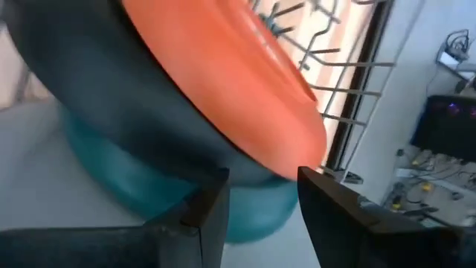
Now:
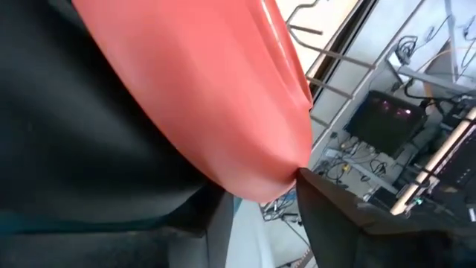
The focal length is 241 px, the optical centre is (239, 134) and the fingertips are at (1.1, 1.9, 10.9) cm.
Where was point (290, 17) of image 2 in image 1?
[310, 45]
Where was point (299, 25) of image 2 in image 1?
[318, 49]
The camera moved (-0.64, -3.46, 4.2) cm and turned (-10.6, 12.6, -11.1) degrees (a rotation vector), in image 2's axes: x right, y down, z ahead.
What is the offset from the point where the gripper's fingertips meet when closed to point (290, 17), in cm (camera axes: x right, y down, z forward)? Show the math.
In image 1: (310, 45)
Lens distortion: small
With the camera's turn undone = (310, 45) rotated by (10.6, -12.6, 11.1) degrees = (279, 7)
Shift in x = 279 - 290 = -11 px
Pixels from centre = 279 - 239 = 40 px
Depth = (focal length · move right - pixels from centre · move ahead) / shift = (241 · (-0.64) - 40 · 4.2) / (-11) = (-154.24 - 168) / (-11) = -322.24 / (-11) = 29.3 cm
Right of the camera ≈ 6.2 cm
Down from the camera ≈ -14.4 cm
Offset = (right, down, depth) - fingertips = (6.2, -14.4, 29.3) - (1.1, 1.9, 10.9) = (5.1, -16.3, 18.4) cm
Is that point where the fingertips would close? no
